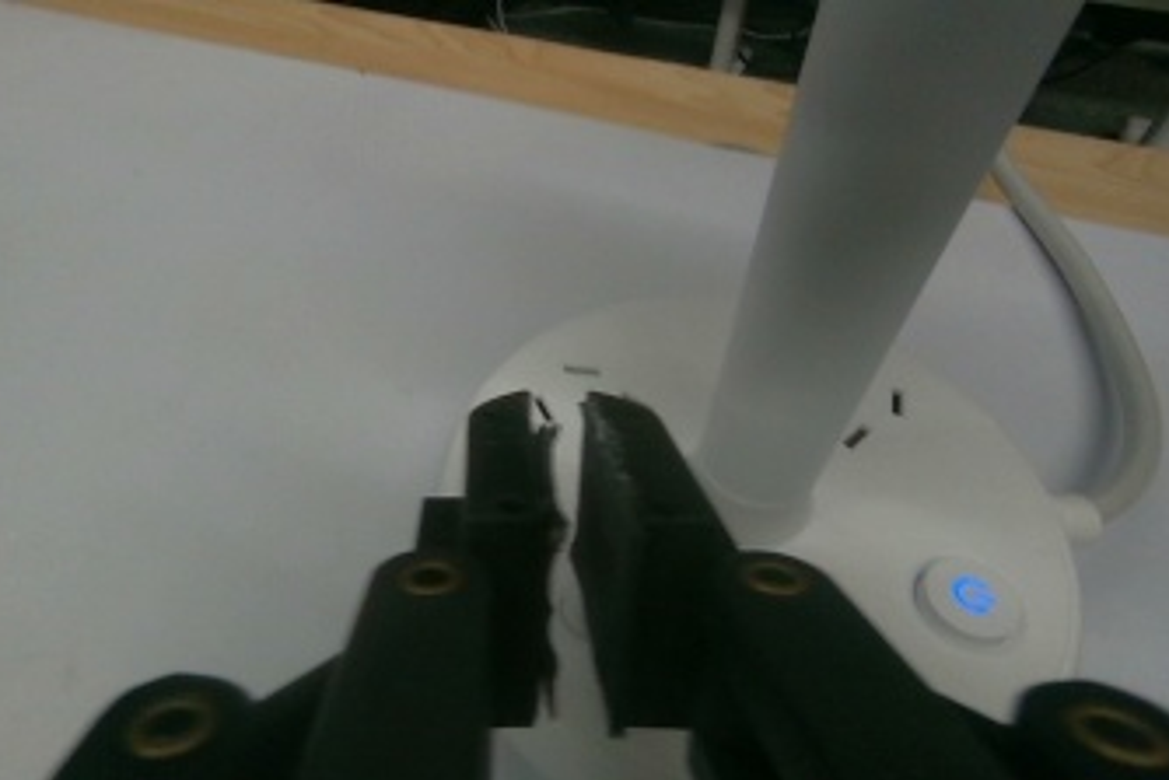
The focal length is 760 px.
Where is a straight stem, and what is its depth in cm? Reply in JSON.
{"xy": [866, 229], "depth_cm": 8.7}
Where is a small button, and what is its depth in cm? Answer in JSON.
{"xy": [978, 596], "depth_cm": 12.7}
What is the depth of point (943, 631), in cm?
12.5
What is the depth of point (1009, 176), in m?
0.251
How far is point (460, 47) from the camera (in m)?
0.349
